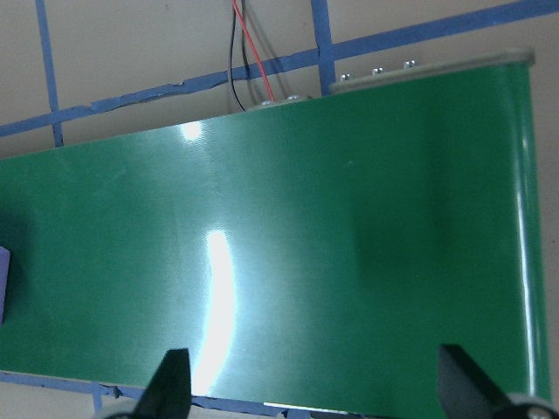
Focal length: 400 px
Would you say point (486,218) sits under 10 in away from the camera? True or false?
true
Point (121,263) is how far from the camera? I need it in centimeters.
23.7 cm
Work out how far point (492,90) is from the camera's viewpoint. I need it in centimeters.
15.7 cm
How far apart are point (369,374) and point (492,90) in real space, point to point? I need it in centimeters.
13.2 cm
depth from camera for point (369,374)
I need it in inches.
7.3 in
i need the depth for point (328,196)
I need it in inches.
7.3 in
